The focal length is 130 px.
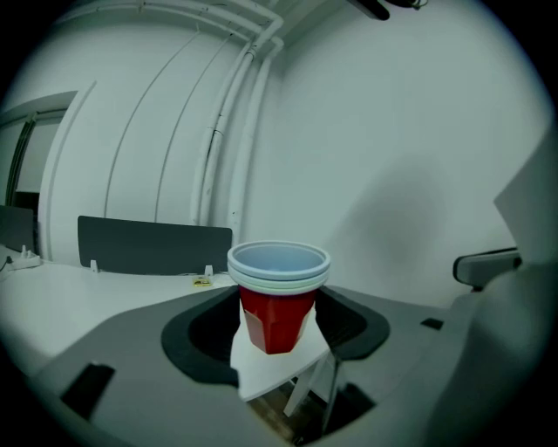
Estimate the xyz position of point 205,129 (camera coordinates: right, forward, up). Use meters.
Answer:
(-0.412, 0.585, 0.528)

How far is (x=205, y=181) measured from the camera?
62.2 cm

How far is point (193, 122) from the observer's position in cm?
58.6

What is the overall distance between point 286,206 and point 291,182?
14.7 centimetres

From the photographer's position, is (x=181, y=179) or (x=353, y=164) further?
(x=181, y=179)

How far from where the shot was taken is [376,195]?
40.0 cm

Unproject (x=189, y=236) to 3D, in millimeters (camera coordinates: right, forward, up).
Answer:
(-420, 546, -59)

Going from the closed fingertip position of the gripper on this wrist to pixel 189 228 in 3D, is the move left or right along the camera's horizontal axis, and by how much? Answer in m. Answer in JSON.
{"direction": "left", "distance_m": 0.425}

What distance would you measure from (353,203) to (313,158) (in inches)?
13.29

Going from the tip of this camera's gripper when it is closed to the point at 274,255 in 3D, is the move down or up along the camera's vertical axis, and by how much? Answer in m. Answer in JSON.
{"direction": "up", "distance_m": 0.027}

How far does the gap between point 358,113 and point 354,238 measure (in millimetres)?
560

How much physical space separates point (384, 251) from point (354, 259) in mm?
118

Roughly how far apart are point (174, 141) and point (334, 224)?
0.939 metres

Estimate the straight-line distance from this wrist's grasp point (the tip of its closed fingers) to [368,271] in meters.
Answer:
0.443

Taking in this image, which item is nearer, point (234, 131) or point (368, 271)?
point (368, 271)

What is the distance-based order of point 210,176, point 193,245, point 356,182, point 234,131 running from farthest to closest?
point 234,131 → point 210,176 → point 193,245 → point 356,182

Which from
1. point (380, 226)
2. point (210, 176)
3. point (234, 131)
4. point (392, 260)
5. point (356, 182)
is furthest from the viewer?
point (234, 131)

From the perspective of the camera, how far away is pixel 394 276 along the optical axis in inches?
12.85

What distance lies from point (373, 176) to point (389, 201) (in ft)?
0.358

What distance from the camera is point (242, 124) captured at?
0.768 m

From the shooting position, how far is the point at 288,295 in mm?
64

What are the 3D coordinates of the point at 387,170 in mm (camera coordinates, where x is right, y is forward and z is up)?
(383, 364, 187)

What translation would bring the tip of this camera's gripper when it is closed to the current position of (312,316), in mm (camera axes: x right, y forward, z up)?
(106, 270, -260)

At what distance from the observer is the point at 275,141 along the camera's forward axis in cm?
94.5

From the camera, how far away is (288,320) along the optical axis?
70 mm

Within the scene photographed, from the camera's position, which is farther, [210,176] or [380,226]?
[210,176]

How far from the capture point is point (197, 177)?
58.3 cm
